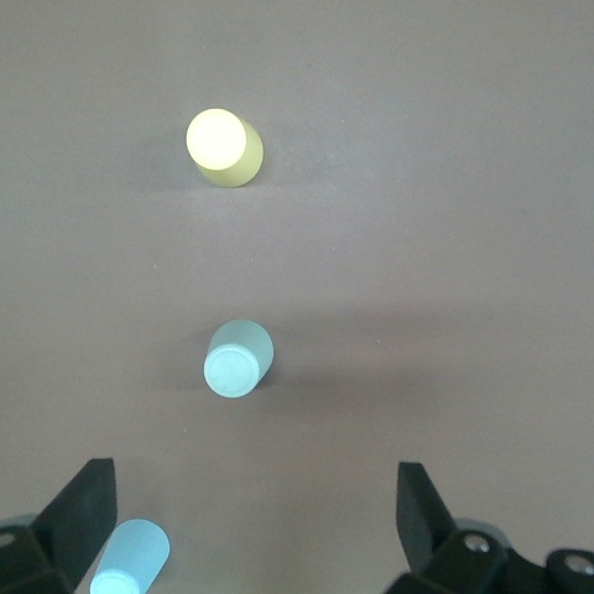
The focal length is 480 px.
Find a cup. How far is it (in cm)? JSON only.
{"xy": [238, 359], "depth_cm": 47.9}
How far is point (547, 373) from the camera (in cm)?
55.4
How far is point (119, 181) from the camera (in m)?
0.538
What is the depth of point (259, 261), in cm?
54.7
